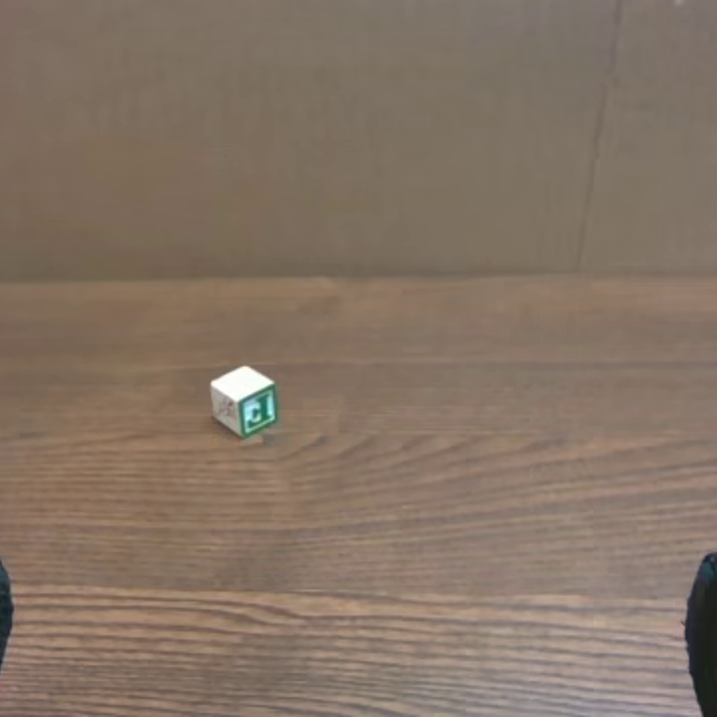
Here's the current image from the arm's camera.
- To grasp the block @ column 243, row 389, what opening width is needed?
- approx. 41 mm
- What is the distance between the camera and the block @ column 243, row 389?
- approx. 396 mm
